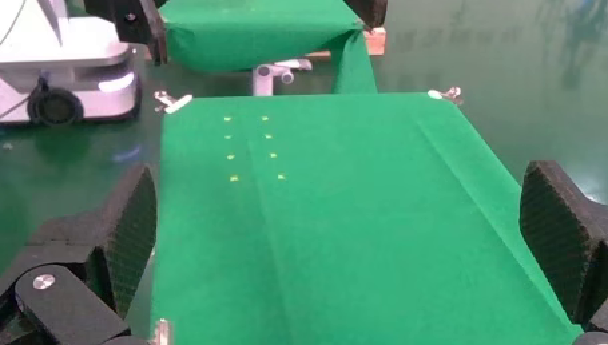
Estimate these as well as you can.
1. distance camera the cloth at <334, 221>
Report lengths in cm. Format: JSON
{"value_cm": 85.3}
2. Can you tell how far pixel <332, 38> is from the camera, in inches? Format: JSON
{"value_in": 59.8}
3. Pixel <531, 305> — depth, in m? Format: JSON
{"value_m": 0.724}
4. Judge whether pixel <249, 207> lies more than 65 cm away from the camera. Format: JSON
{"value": true}
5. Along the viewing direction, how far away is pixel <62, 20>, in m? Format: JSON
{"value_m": 2.068}
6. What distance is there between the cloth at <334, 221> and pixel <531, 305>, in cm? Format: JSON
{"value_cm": 28.4}
